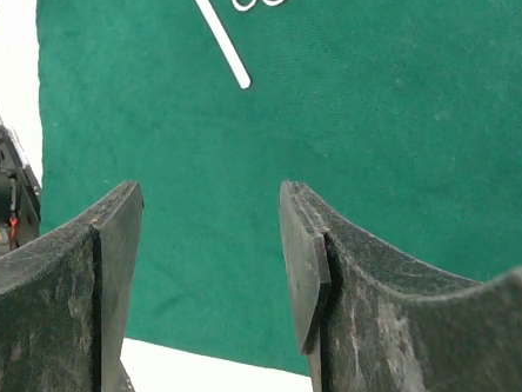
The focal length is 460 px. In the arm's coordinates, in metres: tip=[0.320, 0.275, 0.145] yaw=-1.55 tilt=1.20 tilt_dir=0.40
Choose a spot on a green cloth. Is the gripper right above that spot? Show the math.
Green cloth: at (426, 70)
Spot straight below the gripper: (379, 195)
Offset right in the picture: about 0.029 m
Offset up in the picture: about 0.059 m
Picture right, in the arm's axes = (cos(yaw), sin(yaw)) = (cos(-1.55), sin(-1.55)) = (0.021, -1.000)
Picture up, in the arm's axes = (-sin(yaw), cos(yaw)) = (1.000, 0.021)
Move = offset right * picture right + offset up * picture up = 0.029 * (0.021, -1.000) + 0.059 * (1.000, 0.021) = (0.060, -0.028) m
Target = tip + move = (0.320, 0.275) + (0.060, -0.028) = (0.380, 0.247) m
Distance to move = sqrt(0.060^2 + (-0.028)^2) = 0.066 m
Lined up (within 0.02 m)? 0.066 >= 0.02, so no
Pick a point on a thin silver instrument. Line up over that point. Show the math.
Thin silver instrument: at (222, 38)
Spot straight below the gripper: (379, 195)
Offset right in the picture: about -0.108 m
Offset up in the picture: about 0.112 m
Picture right, in the arm's axes = (cos(yaw), sin(yaw)) = (cos(-1.55), sin(-1.55)) = (0.021, -1.000)
Picture up, in the arm's axes = (-sin(yaw), cos(yaw)) = (1.000, 0.021)
Move = offset right * picture right + offset up * picture up = -0.108 * (0.021, -1.000) + 0.112 * (1.000, 0.021) = (0.110, 0.110) m
Target = tip + move = (0.320, 0.275) + (0.110, 0.110) = (0.430, 0.385) m
Distance to move = sqrt(0.110^2 + 0.110^2) = 0.156 m
Lined up before the move (within 0.02 m)? 0.156 >= 0.02, so no
